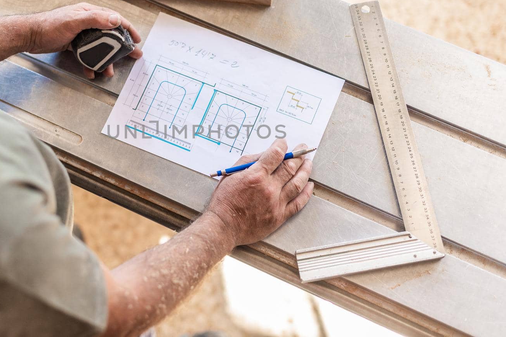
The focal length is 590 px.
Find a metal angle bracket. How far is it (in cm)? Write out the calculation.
Position in the image: (362, 256)
Edges: (298, 265), (443, 254)
Apparent span = sqrt((443 - 298)**2 + (265 - 254)**2) = 145 px
Actual span ~ 19.7 cm
Distance = focal length * actual span / apparent span = 590 * 19.7 / 145 = 80.2 cm
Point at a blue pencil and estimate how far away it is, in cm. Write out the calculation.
Position in the image: (249, 164)
Edges: (210, 176), (315, 148)
Apparent span = sqrt((315 - 210)**2 + (176 - 148)**2) = 109 px
Actual span ~ 14.9 cm
Distance = focal length * actual span / apparent span = 590 * 14.9 / 109 = 80.7 cm
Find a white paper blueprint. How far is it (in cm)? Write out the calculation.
Position in the image: (216, 98)
Edges: (119, 95), (334, 102)
Apparent span = sqrt((334 - 119)**2 + (102 - 95)**2) = 215 px
Actual span ~ 31.2 cm
Distance = focal length * actual span / apparent span = 590 * 31.2 / 215 = 85.6 cm
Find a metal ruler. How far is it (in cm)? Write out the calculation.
Position in the image: (398, 162)
Edges: (378, 4), (380, 267)
Apparent span = sqrt((380 - 378)**2 + (267 - 4)**2) = 263 px
Actual span ~ 36.4 cm
Distance = focal length * actual span / apparent span = 590 * 36.4 / 263 = 81.7 cm
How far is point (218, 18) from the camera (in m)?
0.892
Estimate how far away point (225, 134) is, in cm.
84.6
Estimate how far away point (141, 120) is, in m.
0.852
